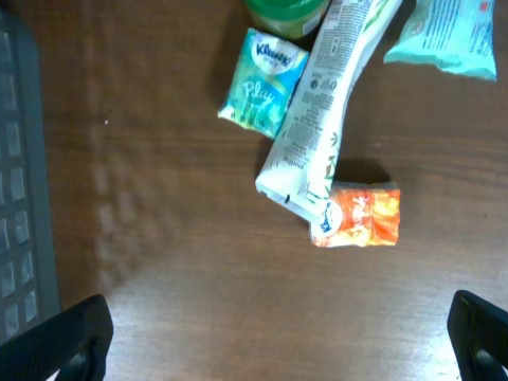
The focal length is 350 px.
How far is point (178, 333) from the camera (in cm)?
35.3
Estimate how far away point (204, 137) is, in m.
0.313
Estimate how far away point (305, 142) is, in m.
0.267
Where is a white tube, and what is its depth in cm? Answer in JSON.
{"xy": [294, 180], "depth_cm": 28.0}
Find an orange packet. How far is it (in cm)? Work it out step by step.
Location: (360, 217)
Edge pixels: (323, 215), (399, 215)
Span in the image = 399 - 323 = 76 px
True span ≈ 6.4 cm
Distance = focal length × true span / span in the image = 350 × 6.4 / 76 = 29.5 cm
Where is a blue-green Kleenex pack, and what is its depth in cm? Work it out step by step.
Location: (273, 59)
Edge pixels: (246, 128), (280, 39)
Span in the image = √((280 - 246)² + (128 - 39)²) = 95 px
True span ≈ 7.4 cm
Distance = focal length × true span / span in the image = 350 × 7.4 / 95 = 27.3 cm
